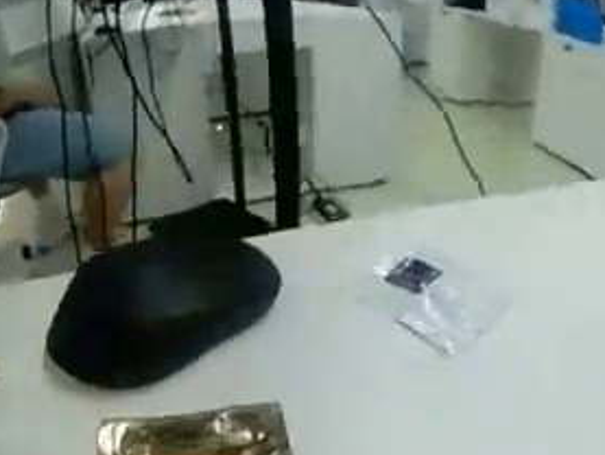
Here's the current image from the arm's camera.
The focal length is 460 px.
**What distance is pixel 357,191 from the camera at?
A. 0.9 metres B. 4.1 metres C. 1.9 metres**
C

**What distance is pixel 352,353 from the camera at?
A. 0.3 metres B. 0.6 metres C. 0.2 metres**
C

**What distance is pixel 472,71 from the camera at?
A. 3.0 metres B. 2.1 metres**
A

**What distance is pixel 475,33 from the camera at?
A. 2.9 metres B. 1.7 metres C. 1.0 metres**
A

